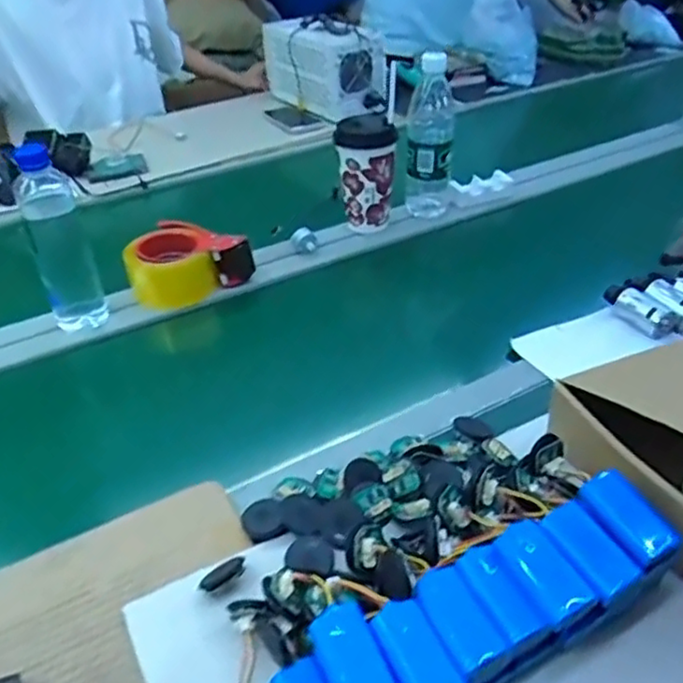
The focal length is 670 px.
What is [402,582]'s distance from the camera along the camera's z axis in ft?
1.502

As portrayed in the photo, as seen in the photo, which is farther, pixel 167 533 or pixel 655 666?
pixel 167 533

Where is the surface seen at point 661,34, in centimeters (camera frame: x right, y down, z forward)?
(77.5, -74.6, 161.5)

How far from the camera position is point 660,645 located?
1.538ft

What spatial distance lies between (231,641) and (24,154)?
51.6cm

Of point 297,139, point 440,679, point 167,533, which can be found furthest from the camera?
point 297,139

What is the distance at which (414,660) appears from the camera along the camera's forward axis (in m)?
0.414

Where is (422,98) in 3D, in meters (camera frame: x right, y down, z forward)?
(0.111, -0.333, 0.916)

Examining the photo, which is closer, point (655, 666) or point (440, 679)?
point (440, 679)

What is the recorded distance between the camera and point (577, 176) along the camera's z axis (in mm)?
1116

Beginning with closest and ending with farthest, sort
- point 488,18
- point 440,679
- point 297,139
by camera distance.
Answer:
point 440,679
point 297,139
point 488,18

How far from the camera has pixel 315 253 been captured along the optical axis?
3.069 feet

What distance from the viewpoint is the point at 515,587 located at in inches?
17.51

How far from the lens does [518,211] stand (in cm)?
111.4

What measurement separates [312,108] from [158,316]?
0.732 m

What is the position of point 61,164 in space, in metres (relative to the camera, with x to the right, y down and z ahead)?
(-0.475, -0.301, 1.137)

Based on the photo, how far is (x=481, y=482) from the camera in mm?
515

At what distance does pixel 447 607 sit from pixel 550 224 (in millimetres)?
954

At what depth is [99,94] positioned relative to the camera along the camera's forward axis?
1.522m

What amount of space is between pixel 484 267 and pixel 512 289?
7.79 inches

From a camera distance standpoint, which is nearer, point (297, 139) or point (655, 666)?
point (655, 666)

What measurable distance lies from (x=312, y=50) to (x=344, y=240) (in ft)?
1.784

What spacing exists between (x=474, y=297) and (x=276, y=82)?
0.626 metres
